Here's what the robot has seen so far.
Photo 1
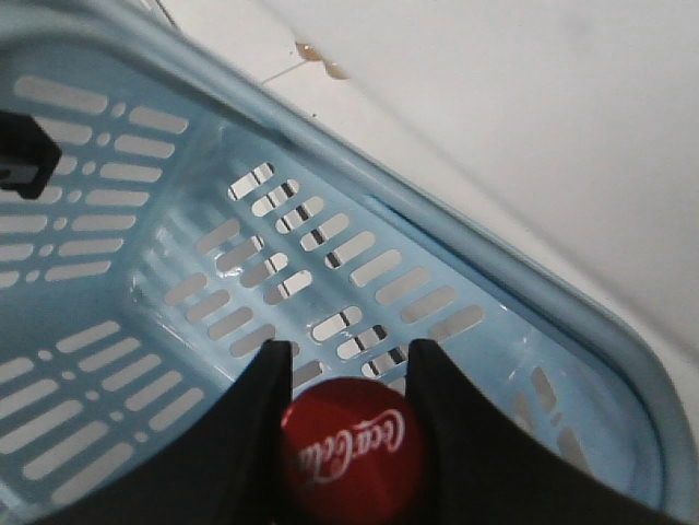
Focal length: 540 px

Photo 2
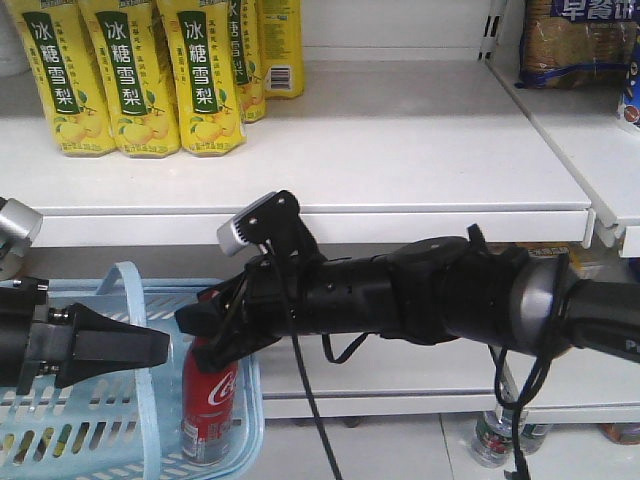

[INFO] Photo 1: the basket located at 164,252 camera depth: 13.9 inches
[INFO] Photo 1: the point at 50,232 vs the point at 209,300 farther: the point at 209,300
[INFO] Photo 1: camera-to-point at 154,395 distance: 12.6 inches
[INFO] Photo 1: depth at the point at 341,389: 4.1 inches
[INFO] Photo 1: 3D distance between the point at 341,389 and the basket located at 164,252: 11.0 inches
